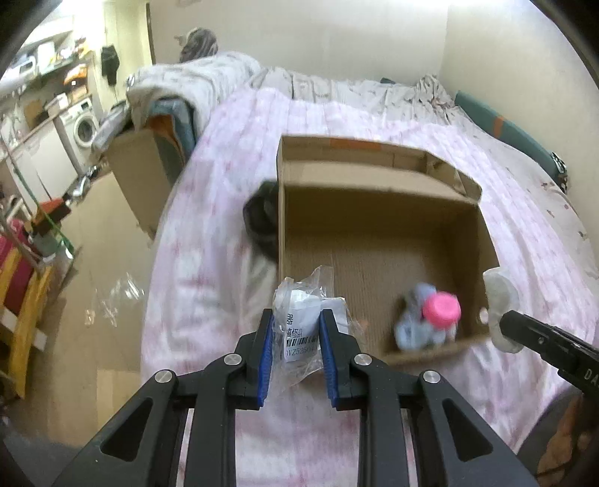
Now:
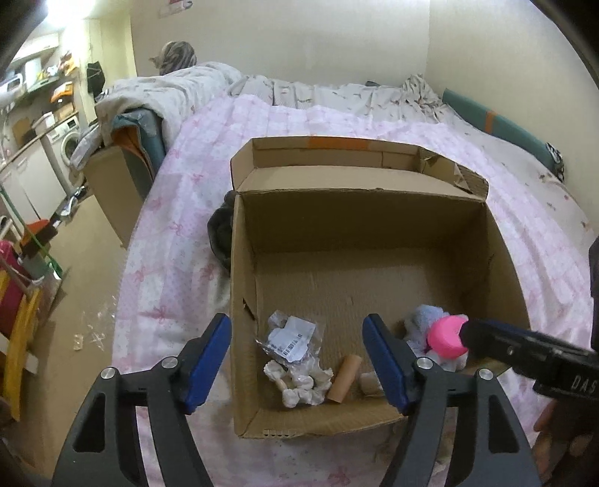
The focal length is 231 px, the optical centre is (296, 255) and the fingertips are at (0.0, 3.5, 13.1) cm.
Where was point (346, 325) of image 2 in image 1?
[358, 296]
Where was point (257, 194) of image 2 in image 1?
[296, 187]
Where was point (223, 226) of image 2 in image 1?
[256, 209]
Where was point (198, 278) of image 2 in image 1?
[232, 252]
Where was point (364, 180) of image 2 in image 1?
[378, 180]
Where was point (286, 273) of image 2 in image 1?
[311, 252]
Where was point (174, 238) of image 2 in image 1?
[210, 217]
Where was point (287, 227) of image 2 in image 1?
[315, 214]
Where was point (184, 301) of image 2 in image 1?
[220, 271]
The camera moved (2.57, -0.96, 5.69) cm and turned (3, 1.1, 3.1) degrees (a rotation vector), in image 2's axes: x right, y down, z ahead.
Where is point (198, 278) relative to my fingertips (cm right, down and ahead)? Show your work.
Same point in image 1: (232, 252)
Lens distortion: too large to triangulate
Estimated depth ~ 28.1 cm
Right of the camera ~ -12.9 cm
Down from the camera ~ 3.0 cm
From the fingertips = (right, down, depth) - fingertips = (-12.9, 3.0, 28.1) - (0.0, 3.5, 13.1) = (-12.9, -0.5, 15.0) cm
If I closed now, would that point be between the fingertips? no
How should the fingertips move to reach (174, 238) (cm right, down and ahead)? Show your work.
Same point in image 1: (210, 217)
Lens distortion: too large to triangulate
Estimated depth ~ 29.7 cm
Right of the camera ~ -17.5 cm
Down from the camera ~ -2.4 cm
From the fingertips = (right, down, depth) - fingertips = (-17.5, -2.4, 29.7) - (0.0, 3.5, 13.1) = (-17.5, -5.9, 16.6) cm
If I closed now, would that point be between the fingertips? no
